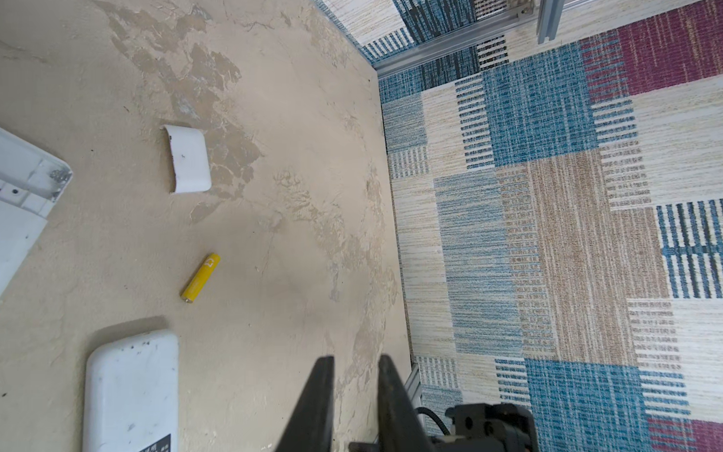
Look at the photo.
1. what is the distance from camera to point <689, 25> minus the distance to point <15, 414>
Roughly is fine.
Approx. 14 inches.
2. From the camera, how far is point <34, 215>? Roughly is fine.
Approx. 6 inches.
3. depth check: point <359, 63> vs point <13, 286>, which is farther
Point <359, 63>.
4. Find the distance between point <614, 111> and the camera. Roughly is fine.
Approx. 23 inches.
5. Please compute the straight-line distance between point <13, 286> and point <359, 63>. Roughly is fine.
Approx. 25 inches.
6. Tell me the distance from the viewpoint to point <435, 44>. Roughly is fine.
Approx. 28 inches.
